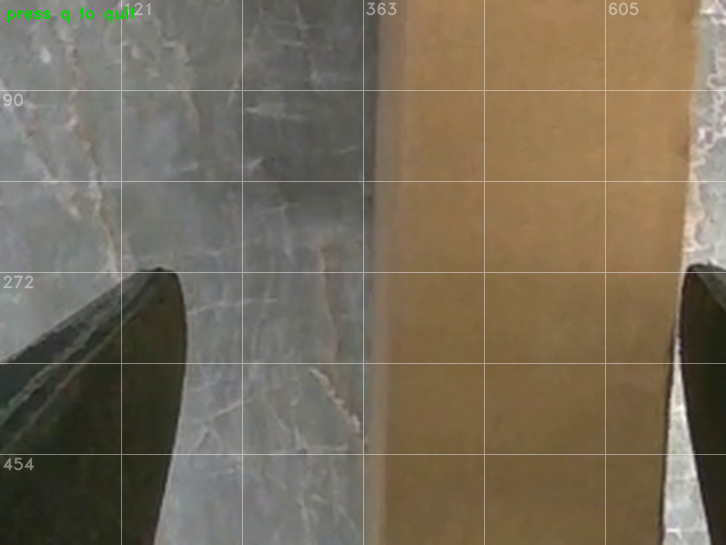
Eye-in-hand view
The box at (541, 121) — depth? 114 mm
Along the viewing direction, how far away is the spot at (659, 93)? 112 mm
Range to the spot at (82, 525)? 111 mm
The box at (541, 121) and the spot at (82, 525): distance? 59 mm
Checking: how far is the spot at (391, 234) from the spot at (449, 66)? 19 mm
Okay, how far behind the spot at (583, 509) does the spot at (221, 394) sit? 148 mm
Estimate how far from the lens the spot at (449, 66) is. 115 mm
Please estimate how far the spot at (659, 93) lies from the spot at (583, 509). 45 mm
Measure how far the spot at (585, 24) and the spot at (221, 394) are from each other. 176 mm
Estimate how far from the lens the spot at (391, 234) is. 121 mm
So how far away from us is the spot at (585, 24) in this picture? 112 mm
